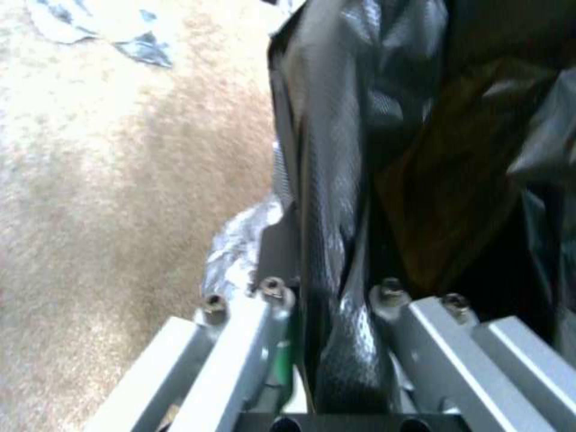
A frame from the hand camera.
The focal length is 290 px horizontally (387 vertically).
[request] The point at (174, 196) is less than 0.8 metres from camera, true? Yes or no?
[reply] yes
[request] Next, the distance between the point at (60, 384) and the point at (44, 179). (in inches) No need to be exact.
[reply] roughly 6 inches
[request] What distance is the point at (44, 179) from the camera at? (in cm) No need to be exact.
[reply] roughly 27 centimetres
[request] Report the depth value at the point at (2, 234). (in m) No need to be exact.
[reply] roughly 0.25 metres
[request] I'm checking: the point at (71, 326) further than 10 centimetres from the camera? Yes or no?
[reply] yes
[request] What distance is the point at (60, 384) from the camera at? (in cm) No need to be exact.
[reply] roughly 25 centimetres
